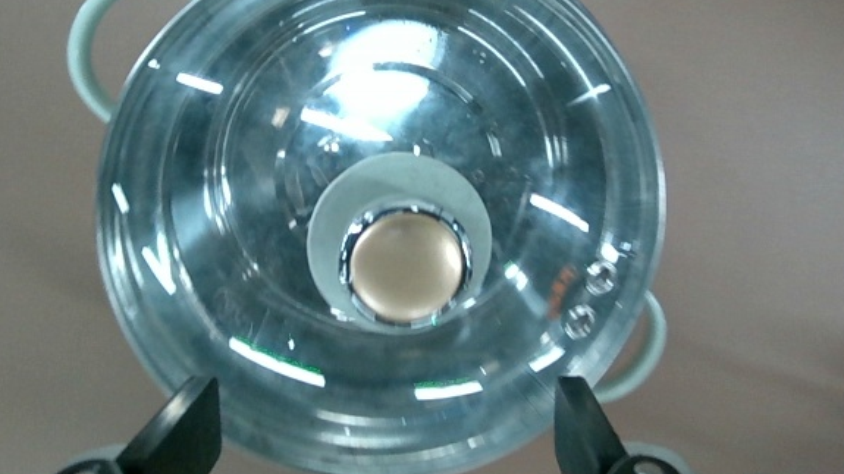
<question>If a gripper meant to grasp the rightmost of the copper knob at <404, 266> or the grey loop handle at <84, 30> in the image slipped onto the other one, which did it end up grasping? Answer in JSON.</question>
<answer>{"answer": "the grey loop handle"}</answer>
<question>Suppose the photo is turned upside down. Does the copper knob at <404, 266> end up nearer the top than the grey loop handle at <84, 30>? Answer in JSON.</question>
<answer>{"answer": "yes"}</answer>
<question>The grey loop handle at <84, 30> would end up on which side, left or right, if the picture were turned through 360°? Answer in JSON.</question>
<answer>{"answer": "left"}</answer>
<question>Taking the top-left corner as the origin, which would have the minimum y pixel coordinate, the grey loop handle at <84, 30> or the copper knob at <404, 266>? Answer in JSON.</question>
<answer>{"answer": "the grey loop handle"}</answer>
